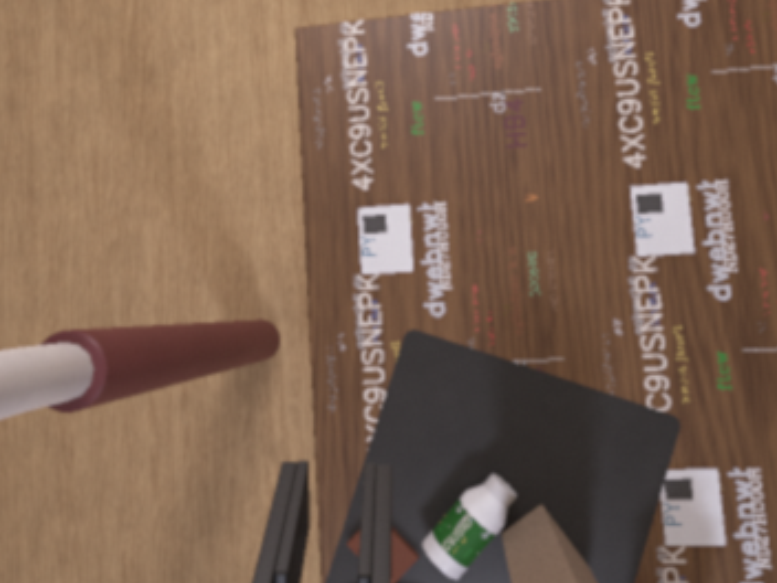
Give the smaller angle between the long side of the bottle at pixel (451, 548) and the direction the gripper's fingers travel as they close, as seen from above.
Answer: 51 degrees
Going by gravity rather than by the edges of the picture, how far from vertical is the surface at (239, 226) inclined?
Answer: 90 degrees
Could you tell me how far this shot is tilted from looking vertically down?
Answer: 6 degrees
